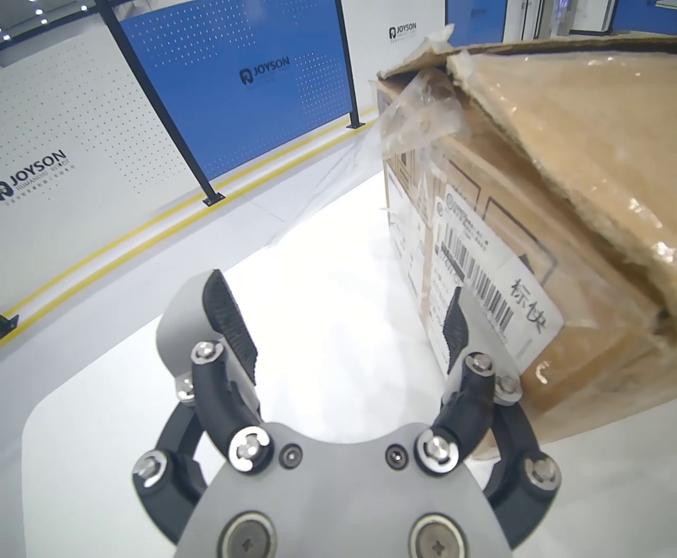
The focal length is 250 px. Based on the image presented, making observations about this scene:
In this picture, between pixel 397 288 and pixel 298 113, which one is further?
pixel 298 113

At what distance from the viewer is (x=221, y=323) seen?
0.094 m

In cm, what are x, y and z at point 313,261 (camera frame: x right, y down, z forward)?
(-3.6, -2.3, 31.1)

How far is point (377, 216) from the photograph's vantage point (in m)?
0.343

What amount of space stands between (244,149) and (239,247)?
2.989 ft

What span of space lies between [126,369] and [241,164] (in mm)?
1973

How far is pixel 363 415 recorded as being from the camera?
0.625 ft

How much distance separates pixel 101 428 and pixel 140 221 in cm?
189.2

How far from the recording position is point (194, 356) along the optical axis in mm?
78

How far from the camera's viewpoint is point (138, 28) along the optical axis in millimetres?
1175

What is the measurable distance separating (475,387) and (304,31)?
2470 millimetres

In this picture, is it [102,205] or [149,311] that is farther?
[102,205]

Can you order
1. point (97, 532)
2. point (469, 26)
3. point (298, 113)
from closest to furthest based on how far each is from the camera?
point (97, 532), point (298, 113), point (469, 26)

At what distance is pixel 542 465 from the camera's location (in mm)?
65

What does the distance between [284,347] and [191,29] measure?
201.2cm

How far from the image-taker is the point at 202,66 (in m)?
1.443

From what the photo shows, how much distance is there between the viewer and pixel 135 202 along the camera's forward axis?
1.559 metres

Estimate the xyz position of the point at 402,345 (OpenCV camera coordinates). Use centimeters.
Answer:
(5.1, 5.7, 22.0)

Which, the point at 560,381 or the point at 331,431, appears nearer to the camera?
the point at 560,381

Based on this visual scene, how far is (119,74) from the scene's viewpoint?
122.0 cm

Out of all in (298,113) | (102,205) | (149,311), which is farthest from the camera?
(298,113)

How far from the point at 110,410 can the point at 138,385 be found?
31 millimetres

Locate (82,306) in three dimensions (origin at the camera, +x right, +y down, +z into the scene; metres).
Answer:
(-1.466, 0.148, 1.335)
